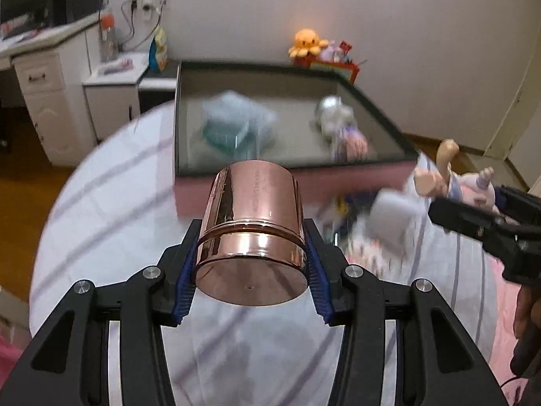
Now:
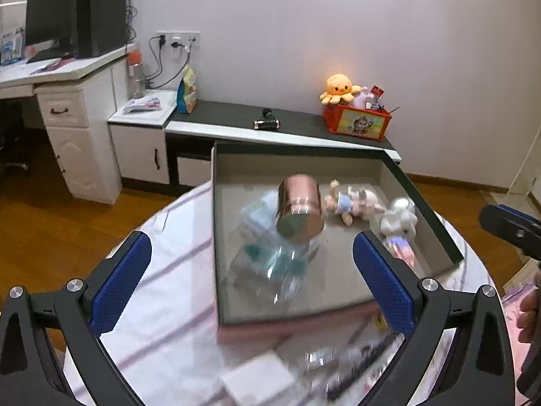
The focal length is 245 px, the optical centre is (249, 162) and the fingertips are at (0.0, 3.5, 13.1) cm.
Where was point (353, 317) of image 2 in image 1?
[313, 198]
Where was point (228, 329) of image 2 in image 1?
[185, 183]
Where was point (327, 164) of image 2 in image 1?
[286, 82]
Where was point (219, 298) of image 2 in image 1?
[176, 154]
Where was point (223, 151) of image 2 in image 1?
[188, 68]
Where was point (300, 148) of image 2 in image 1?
[261, 67]
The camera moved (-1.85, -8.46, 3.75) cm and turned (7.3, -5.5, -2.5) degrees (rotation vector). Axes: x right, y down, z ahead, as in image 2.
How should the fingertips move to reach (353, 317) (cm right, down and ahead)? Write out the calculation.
Match in image 1: (313, 198)
Lens distortion: too large to triangulate
Depth by eye ≈ 17.8 cm
Right of the camera ≈ 9.6 cm
Down from the camera ≈ 14.4 cm
Offset = (right, down, depth) - fingertips = (9.6, 14.4, 17.8) - (0.0, 3.5, 13.1) = (9.6, 10.9, 4.7) cm
Between the fingers? no
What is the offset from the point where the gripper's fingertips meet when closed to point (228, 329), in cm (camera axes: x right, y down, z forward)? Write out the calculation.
Match in image 1: (185, 183)
Lens distortion: too large to triangulate
Depth by eye ≈ 14.7 cm
Right of the camera ≈ -1.5 cm
Down from the camera ≈ 12.1 cm
Offset = (right, down, depth) - fingertips = (-1.5, 12.1, 14.7) - (0.0, 3.5, 13.1) = (-1.5, 8.6, 1.6) cm
Between the fingers? no
